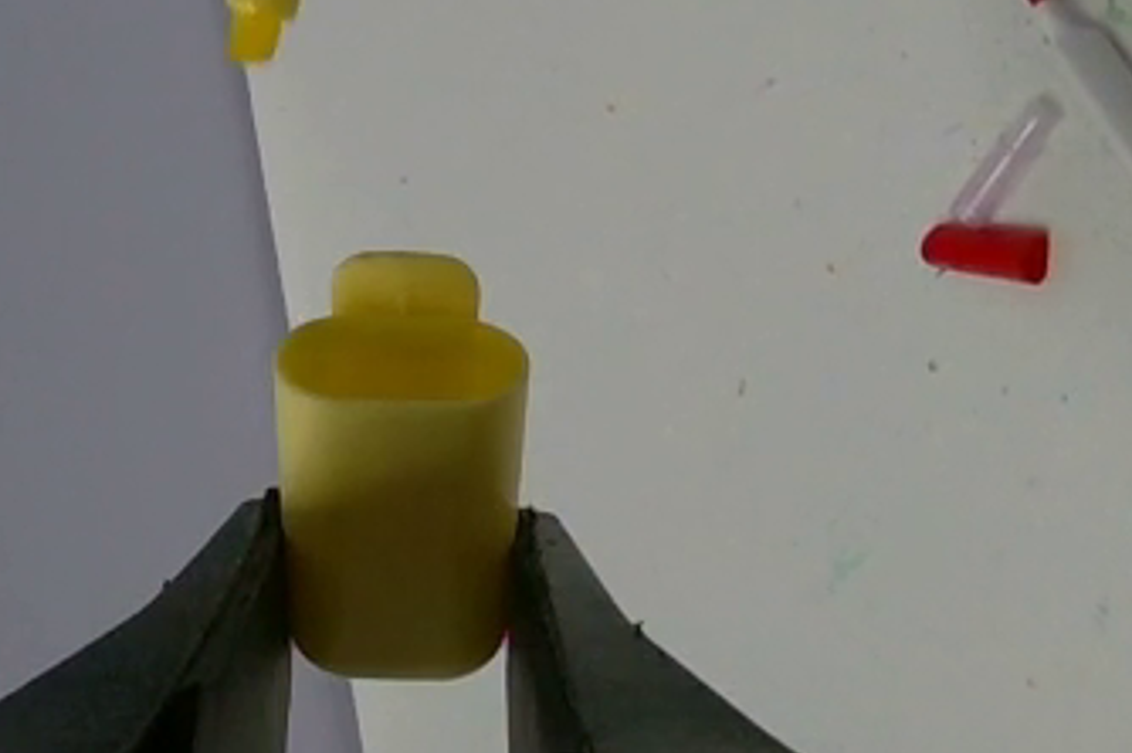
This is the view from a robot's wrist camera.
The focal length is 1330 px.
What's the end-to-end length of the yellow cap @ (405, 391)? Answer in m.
Estimated 0.044 m.
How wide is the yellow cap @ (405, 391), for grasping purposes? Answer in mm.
Maybe 23 mm.
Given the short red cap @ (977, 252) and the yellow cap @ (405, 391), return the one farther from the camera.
The short red cap is more distant.
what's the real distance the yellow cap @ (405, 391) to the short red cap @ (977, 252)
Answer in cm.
Best guess: 25.4 cm.
